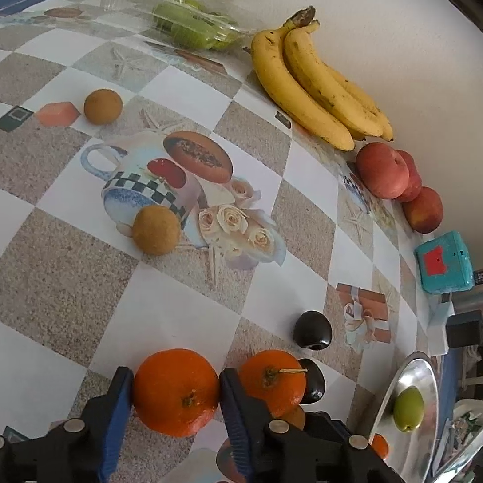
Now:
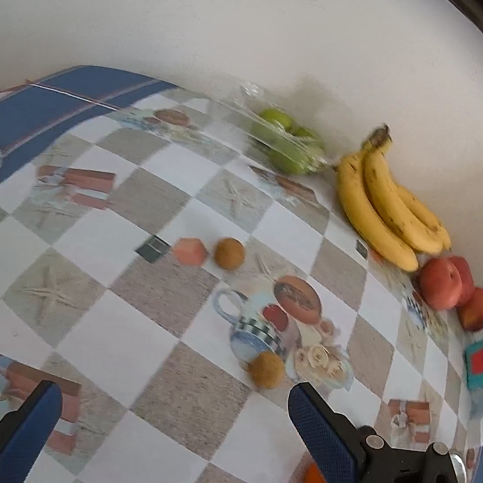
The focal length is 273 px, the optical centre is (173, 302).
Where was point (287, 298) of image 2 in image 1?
[184, 152]
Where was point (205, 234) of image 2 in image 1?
[78, 96]
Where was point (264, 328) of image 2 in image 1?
[151, 184]
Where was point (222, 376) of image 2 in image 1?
[93, 245]
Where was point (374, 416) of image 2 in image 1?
[321, 301]
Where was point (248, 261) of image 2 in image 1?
[131, 116]
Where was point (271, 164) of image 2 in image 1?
[171, 41]
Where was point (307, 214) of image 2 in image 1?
[212, 79]
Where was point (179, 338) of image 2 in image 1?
[35, 204]
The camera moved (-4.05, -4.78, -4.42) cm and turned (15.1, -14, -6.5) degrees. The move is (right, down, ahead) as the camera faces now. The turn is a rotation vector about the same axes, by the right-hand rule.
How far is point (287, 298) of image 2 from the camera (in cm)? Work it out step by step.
In image 1: (184, 152)
Lens distortion: too large to triangulate
Depth: about 22.1 cm
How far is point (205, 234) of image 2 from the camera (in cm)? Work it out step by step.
In image 1: (78, 96)
Lens distortion: too large to triangulate
Depth: about 23.4 cm
